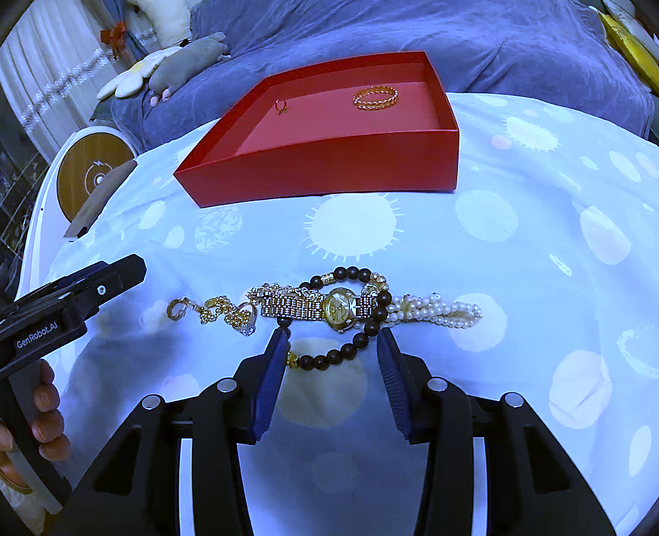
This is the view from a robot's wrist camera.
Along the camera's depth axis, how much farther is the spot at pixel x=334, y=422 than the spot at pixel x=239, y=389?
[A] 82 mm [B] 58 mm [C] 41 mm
C
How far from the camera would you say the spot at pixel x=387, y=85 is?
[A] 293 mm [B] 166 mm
A
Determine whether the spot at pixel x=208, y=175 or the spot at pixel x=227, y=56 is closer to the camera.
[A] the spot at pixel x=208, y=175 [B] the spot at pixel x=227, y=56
A
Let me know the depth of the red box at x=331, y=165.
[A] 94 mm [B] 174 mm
B
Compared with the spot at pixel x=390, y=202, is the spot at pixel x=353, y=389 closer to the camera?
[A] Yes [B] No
A
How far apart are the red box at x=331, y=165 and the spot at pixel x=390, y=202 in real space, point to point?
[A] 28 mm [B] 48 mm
B
